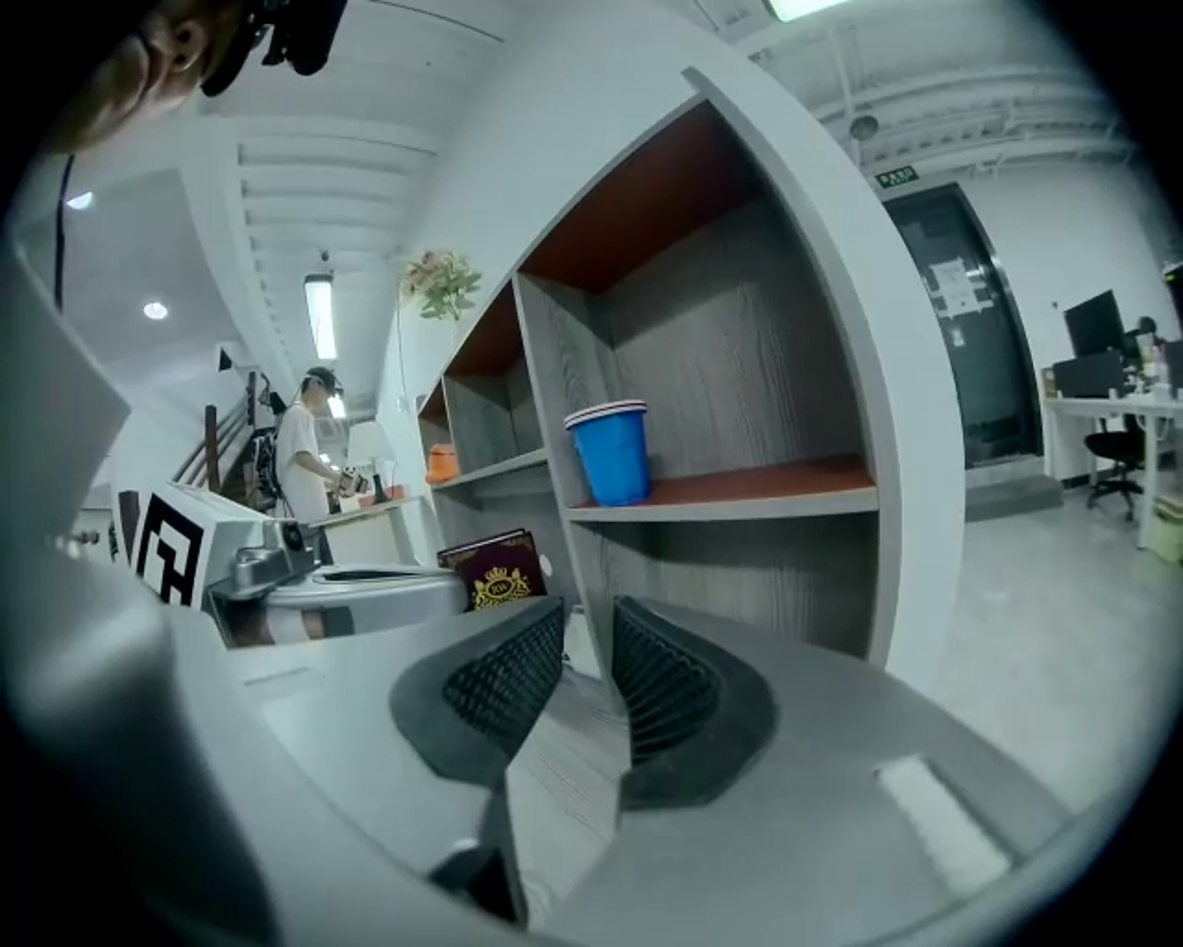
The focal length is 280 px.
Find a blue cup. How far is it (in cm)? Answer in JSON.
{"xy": [612, 450], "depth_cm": 22.7}
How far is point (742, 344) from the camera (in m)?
0.247
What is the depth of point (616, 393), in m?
0.359
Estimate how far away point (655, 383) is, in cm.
32.9
